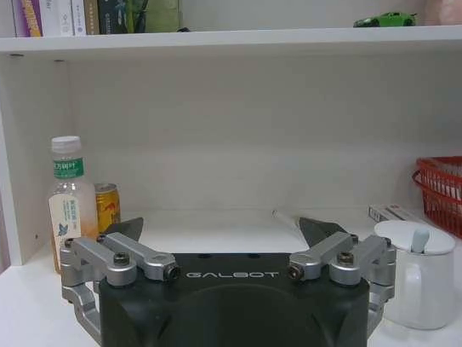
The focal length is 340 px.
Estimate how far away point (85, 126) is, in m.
0.723
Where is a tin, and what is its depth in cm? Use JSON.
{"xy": [107, 206], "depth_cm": 60.4}
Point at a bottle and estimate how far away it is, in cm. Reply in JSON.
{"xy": [71, 211], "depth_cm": 47.6}
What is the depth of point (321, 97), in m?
0.689
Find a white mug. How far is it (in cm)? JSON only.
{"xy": [412, 270], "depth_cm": 36.6}
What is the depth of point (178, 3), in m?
0.551
